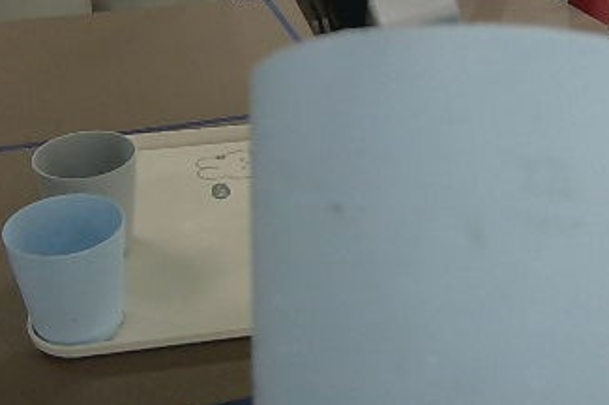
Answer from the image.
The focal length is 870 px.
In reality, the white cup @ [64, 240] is 6.8 cm wide.
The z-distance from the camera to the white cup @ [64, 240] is 59.7 cm.
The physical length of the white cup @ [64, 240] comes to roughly 9.8 cm.
